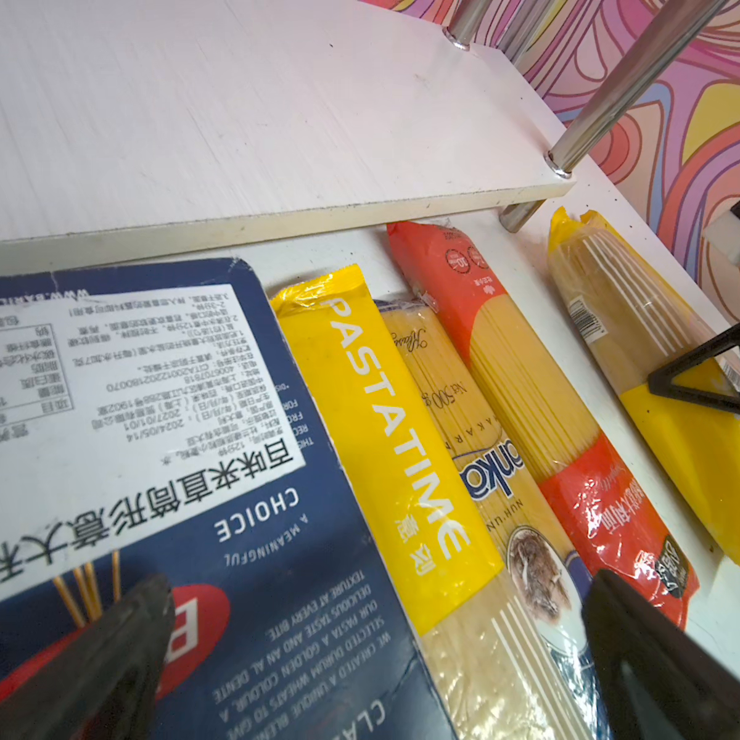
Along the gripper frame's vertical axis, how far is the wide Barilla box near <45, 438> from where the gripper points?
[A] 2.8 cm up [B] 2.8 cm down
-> A
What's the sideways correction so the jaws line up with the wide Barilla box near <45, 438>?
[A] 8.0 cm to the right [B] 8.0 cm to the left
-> B
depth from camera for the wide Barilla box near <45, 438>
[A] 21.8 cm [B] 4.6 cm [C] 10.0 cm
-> C
